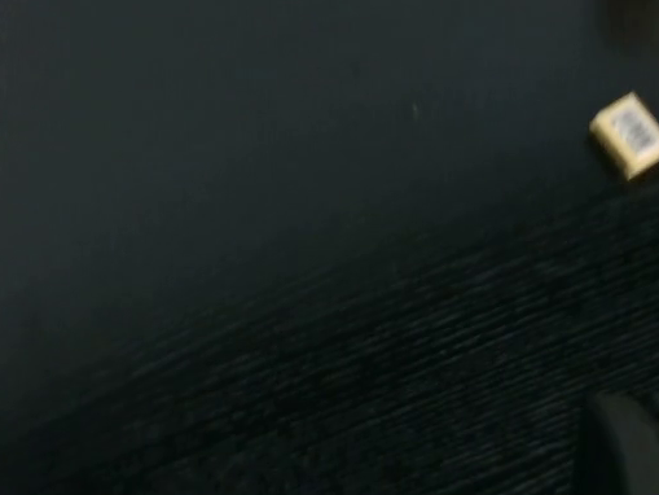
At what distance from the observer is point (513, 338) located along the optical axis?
13.72 inches

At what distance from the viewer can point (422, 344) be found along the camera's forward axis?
34.8 centimetres

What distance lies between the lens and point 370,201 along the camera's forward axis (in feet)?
1.213

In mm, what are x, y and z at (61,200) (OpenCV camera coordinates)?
(-126, -22, 372)

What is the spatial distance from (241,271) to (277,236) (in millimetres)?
23

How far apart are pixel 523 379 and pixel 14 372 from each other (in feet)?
0.732

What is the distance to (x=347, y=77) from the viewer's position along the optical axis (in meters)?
0.391

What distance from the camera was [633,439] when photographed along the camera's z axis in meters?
0.095

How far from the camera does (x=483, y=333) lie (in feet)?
1.146

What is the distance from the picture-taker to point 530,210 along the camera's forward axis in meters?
0.367

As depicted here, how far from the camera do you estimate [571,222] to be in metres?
0.365

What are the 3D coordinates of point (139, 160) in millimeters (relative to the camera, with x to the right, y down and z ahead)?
(-91, -42, 378)

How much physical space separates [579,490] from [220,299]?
0.848 ft

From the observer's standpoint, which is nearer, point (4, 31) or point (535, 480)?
point (535, 480)

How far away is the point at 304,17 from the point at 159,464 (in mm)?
228

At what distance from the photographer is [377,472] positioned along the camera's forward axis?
1.090 feet

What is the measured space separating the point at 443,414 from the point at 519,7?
210 millimetres

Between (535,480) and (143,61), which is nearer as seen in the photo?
(535,480)

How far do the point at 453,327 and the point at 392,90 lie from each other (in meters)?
0.122

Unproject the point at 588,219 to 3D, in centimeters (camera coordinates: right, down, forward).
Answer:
(12.0, -1.3, 36.5)
